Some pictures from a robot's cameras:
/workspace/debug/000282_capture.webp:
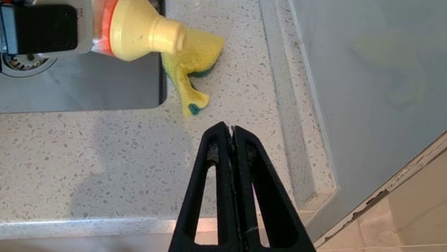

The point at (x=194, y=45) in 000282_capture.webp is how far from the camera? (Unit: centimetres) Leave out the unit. 33.2
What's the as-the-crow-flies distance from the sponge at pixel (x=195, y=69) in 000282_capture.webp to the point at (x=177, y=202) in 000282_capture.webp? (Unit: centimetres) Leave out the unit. 12.3
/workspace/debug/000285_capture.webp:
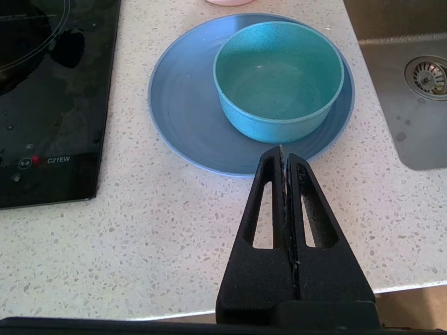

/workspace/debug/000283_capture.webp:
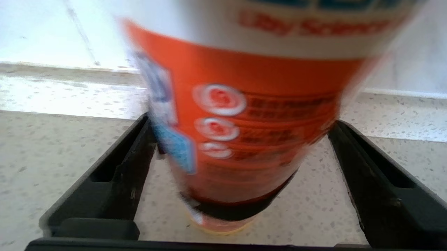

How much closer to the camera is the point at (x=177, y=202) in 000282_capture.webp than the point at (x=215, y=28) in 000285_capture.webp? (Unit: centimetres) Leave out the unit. 4.9
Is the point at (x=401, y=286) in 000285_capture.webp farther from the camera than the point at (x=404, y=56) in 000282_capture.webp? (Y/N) Y
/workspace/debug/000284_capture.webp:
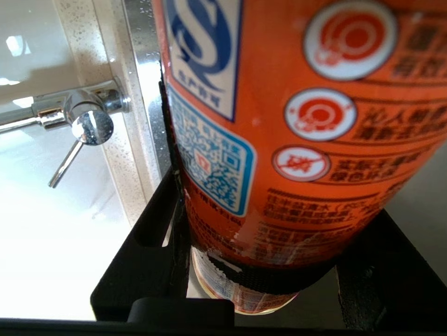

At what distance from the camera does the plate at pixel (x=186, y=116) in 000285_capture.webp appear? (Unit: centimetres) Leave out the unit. 29.6
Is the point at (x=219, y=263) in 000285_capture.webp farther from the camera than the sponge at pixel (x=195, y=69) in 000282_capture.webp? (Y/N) N
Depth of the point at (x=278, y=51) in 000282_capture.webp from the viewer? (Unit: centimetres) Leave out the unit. 33.3
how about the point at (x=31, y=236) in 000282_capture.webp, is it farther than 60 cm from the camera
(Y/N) N
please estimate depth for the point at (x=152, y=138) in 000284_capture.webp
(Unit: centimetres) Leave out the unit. 44.3
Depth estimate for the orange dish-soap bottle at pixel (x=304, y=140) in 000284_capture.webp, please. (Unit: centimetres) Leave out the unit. 5.3
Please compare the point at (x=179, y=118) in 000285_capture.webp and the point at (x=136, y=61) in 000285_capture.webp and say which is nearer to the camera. point at (x=179, y=118) in 000285_capture.webp
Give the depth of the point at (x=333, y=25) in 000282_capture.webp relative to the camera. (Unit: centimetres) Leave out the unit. 26.2
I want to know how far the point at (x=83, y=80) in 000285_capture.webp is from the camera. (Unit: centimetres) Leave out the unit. 33.5
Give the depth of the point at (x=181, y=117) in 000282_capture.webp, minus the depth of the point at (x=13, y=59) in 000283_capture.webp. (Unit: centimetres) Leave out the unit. 14.7
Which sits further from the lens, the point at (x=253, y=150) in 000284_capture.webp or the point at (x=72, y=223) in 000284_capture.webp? point at (x=72, y=223) in 000284_capture.webp
